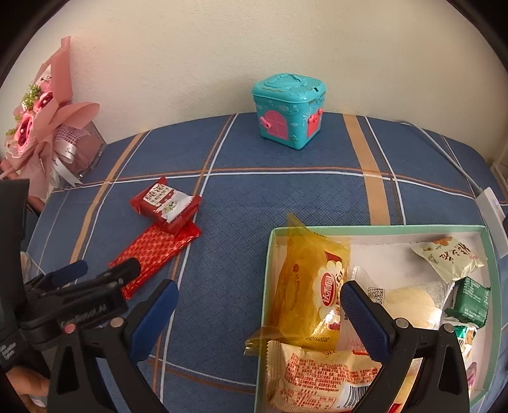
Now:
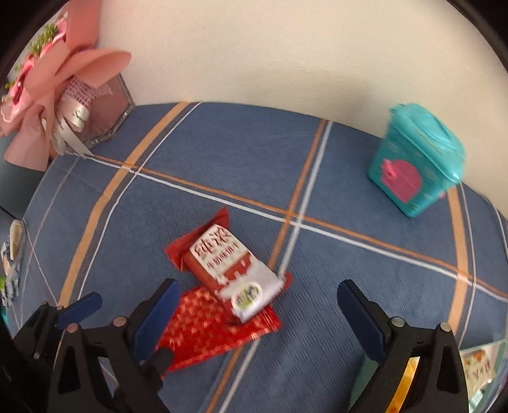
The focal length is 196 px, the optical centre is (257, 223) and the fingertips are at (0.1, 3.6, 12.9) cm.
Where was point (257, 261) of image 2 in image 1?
[177, 191]
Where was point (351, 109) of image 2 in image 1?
[247, 99]
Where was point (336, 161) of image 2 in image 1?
[236, 135]
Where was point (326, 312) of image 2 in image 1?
[230, 216]
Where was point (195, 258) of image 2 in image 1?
[145, 200]
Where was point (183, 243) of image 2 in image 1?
[139, 197]
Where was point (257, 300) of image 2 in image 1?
[175, 207]
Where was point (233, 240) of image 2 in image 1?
[166, 187]
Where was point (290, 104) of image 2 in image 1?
[209, 112]
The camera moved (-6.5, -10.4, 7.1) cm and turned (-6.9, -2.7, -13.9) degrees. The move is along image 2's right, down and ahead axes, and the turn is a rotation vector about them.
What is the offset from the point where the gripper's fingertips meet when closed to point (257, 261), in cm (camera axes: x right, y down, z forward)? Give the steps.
Same point in image 1: (177, 191)
Lens distortion: small
Without the rotation = (177, 191) rotated by (6.9, 2.7, 13.9) degrees = (198, 149)
Disparity in y = 149 − 261 = -112 px
Pixels from centre = 149 − 223 = -74 px
Depth = (focal length × move down − pixels from centre × move ahead) / disparity = (196 × (-10.4) − (-74) × 7.1) / (-112) = (-2038.4 − (-525.4)) / (-112) = -1513 / (-112) = 13.5 cm
Right of the camera = (x − centre x) × depth / focal length = (257 − 257) × 13.5 / 196 = 0.0 cm
Down from the camera = (y − centre y) × depth / focal length = (261 − 223) × 13.5 / 196 = 2.6 cm
From the fingertips = (right, down, depth) − fingertips = (0.0, 2.6, 13.5) − (0.1, 3.6, 12.9) = (-0.1, -1.0, 0.6) cm
Is that point where the fingertips would close? maybe
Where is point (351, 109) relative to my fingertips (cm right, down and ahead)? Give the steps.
Same point in image 1: (247, 99)
Lens distortion: too large to triangulate
Estimated depth ≈ 19.5 cm
Right of the camera ≈ 11.9 cm
Down from the camera ≈ -14.4 cm
From the fingertips = (right, down, depth) − fingertips = (11.9, -14.4, 19.5) − (0.1, 3.6, 12.9) = (11.8, -18.0, 6.6) cm
Is that point where the fingertips would close? no
